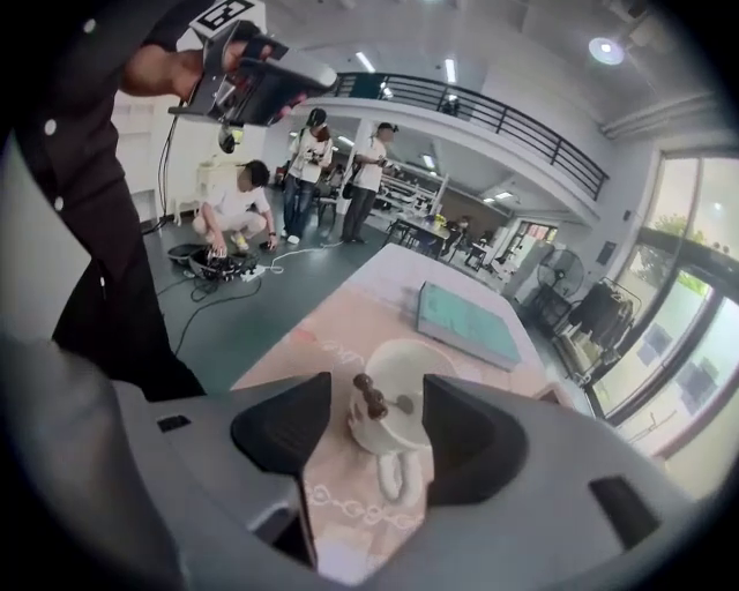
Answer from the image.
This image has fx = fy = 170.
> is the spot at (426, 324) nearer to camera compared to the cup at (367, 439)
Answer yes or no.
No.
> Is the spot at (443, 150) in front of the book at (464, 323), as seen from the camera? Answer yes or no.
No.
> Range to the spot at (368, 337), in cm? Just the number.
27.6
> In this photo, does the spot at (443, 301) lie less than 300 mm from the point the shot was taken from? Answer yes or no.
No.
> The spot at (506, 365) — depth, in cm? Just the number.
30.3
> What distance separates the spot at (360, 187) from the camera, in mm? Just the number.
2184
